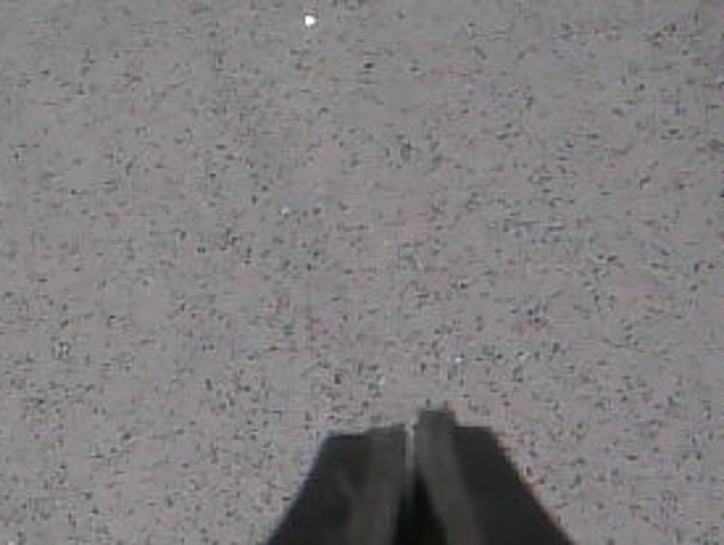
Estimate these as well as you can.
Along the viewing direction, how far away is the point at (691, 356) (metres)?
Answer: It's roughly 0.43 metres from the lens.
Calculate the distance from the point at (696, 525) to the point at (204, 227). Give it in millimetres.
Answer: I'd say 232 millimetres.
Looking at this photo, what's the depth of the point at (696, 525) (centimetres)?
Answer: The camera is 40 centimetres from the point at (696, 525).
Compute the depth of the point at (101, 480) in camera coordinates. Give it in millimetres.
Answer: Depth: 473 millimetres.
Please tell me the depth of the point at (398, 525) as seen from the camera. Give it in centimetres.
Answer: The point at (398, 525) sits about 11 centimetres away.
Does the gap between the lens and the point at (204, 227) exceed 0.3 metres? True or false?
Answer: True.
